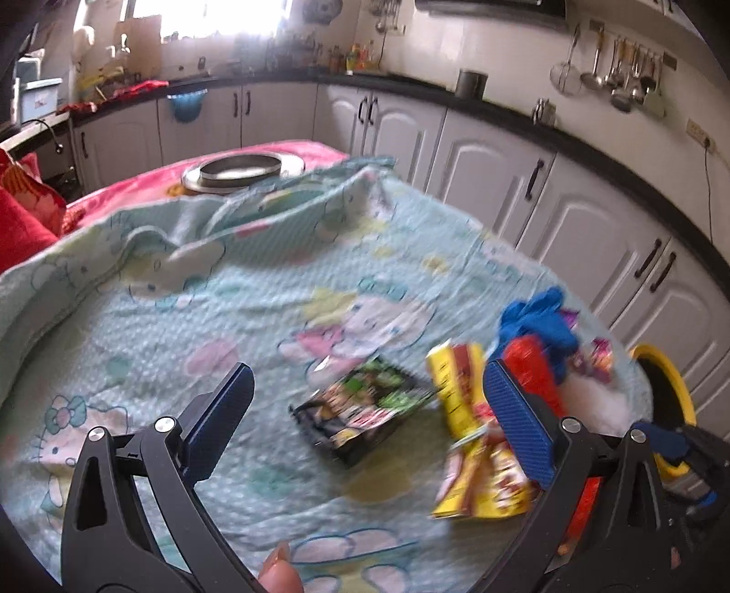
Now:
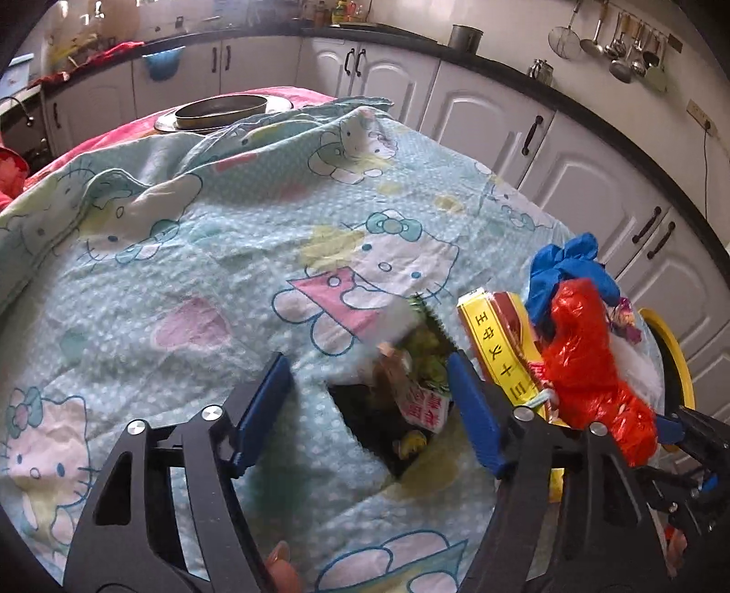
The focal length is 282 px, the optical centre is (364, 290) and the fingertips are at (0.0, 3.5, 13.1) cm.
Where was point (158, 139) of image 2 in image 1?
[186, 203]
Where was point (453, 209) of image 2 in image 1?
[439, 268]
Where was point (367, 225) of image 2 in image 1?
[358, 288]
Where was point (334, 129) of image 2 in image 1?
[337, 197]
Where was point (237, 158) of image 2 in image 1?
[254, 226]
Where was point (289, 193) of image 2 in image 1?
[297, 258]
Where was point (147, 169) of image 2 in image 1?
[178, 229]
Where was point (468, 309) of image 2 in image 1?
[434, 358]
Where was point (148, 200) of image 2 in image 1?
[180, 258]
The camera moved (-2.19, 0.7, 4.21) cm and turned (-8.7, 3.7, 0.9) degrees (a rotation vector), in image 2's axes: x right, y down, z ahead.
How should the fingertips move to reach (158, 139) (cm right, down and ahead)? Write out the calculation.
In image 1: (186, 203)
Lens distortion: too large to triangulate
Depth by eye ≈ 16.4 cm
Right of the camera ≈ -17.5 cm
Down from the camera ≈ -12.8 cm
Offset = (right, down, depth) − fingertips = (-17.5, -12.8, 16.4) − (0.0, 3.5, 13.1) = (-17.5, -16.3, 3.3) cm
Between the fingers? no
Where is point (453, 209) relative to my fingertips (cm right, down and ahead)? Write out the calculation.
In image 1: (439, 268)
Lens distortion: too large to triangulate
Depth by eye ≈ 23.1 cm
Right of the camera ≈ 7.8 cm
Down from the camera ≈ -7.1 cm
Offset = (right, down, depth) − fingertips = (7.8, -7.1, 23.1) − (0.0, 3.5, 13.1) = (7.8, -10.6, 10.0) cm
Between the fingers? no
